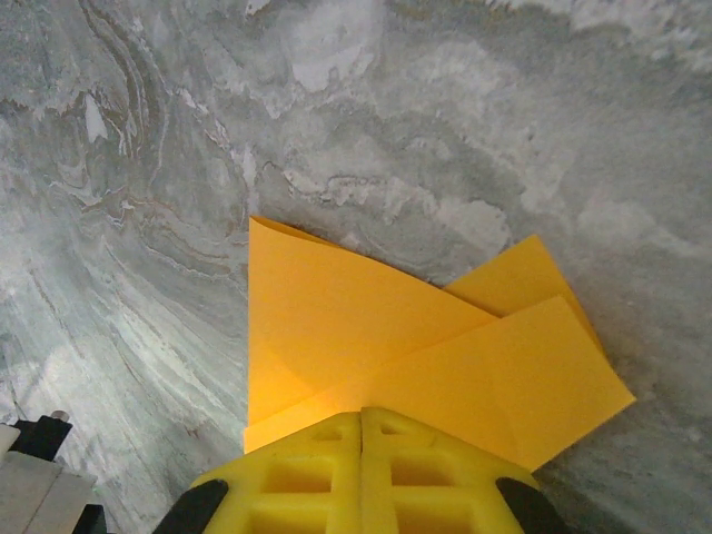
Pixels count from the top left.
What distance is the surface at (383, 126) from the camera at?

75 millimetres.

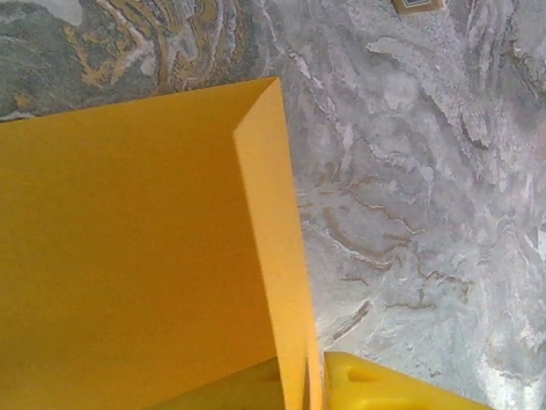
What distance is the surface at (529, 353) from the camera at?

351 millimetres.

